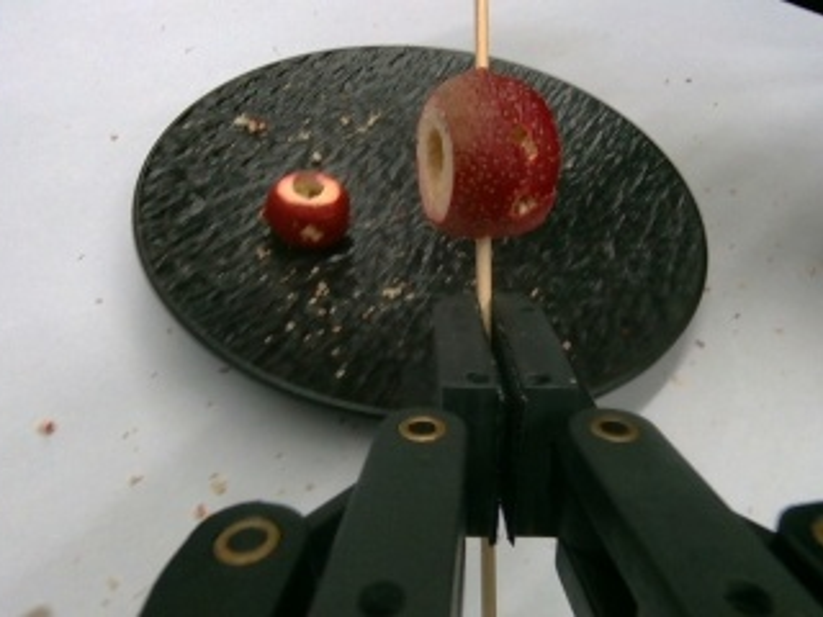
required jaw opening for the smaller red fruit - 1 inch
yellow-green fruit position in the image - No yellow-green fruit in this image
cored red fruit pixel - <492, 155>
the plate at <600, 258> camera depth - 8 inches
